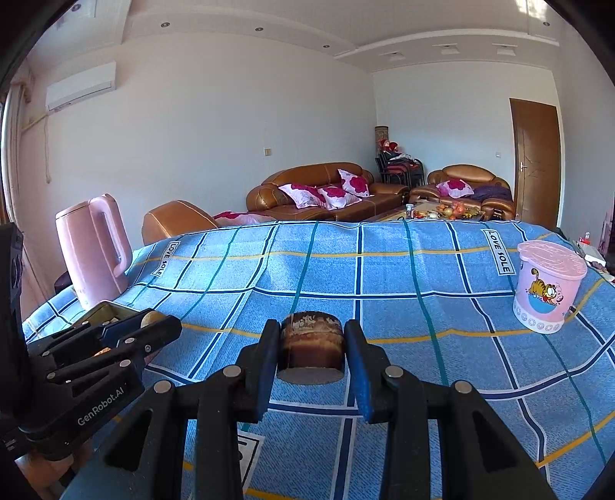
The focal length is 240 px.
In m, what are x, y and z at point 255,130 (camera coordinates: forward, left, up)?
(2.402, 0.639, 1.577)

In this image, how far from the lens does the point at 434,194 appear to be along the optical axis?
9.081 ft

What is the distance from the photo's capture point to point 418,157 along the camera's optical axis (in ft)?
11.592

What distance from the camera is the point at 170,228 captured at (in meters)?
1.073

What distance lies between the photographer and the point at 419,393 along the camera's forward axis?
6.2 centimetres

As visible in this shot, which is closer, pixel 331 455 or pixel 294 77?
pixel 331 455

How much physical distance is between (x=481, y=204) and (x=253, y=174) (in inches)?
110.00

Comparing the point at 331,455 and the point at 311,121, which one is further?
the point at 311,121

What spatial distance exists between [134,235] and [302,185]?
179.6 cm

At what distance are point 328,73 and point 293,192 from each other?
2.390 metres

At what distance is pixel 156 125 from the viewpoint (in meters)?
1.645

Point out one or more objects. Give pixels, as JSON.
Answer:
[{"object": "pink lidded tub", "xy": [545, 284]}]

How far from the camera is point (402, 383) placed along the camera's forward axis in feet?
0.224

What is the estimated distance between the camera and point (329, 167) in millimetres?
2990

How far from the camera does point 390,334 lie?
0.223m

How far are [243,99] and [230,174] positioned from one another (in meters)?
0.960

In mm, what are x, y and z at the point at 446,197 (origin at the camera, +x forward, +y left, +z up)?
(2628, -1779, 880)

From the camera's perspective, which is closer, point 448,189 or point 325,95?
point 448,189
